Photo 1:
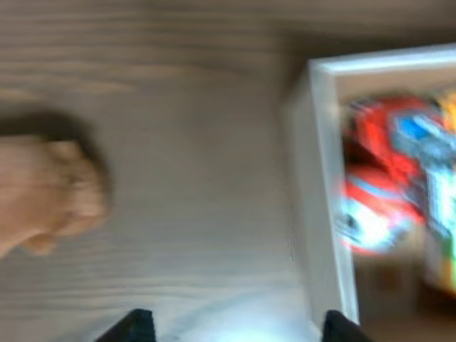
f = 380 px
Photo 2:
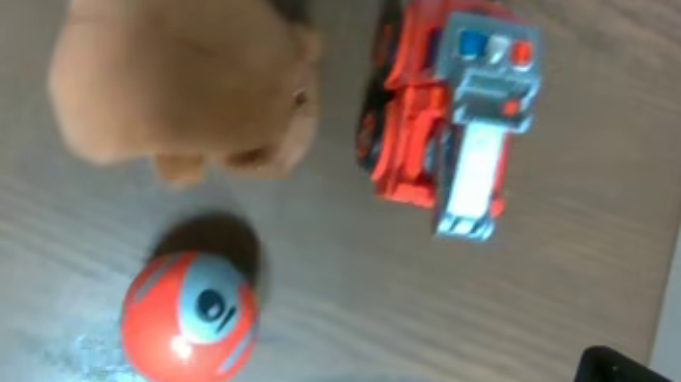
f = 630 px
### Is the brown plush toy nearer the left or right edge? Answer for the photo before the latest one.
left

